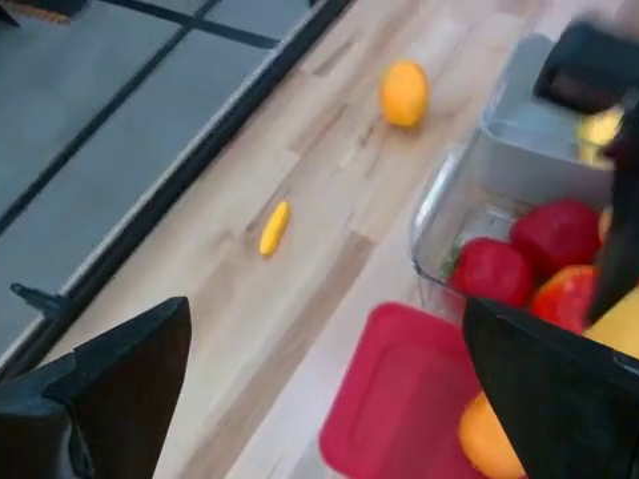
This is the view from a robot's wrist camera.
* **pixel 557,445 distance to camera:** 7.8 centimeters
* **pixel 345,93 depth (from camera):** 53.6 centimeters
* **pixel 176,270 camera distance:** 45.0 centimeters
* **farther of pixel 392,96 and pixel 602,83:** pixel 392,96
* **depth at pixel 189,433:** 37.2 centimeters
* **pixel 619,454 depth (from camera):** 6.6 centimeters
